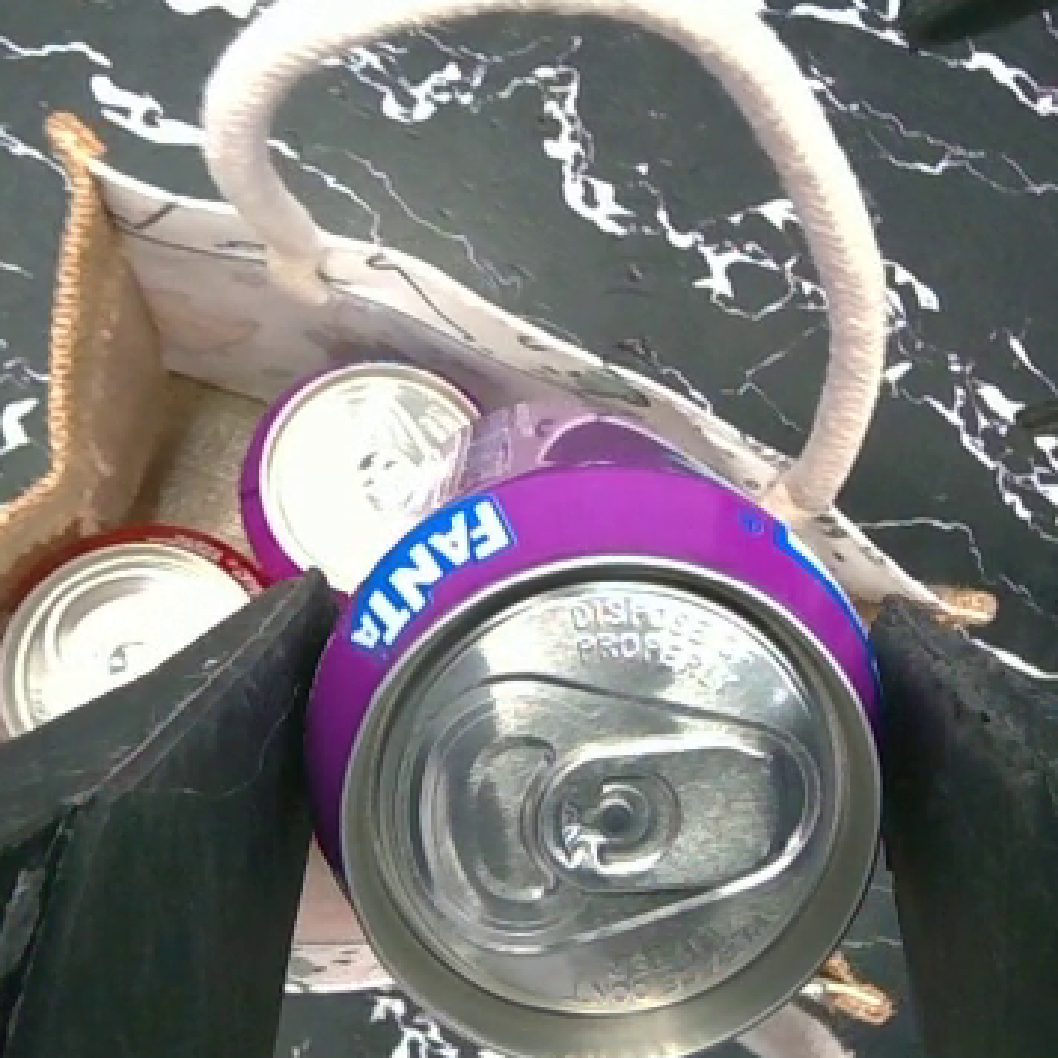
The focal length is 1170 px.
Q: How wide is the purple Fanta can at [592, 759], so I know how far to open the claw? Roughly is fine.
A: 6 centimeters
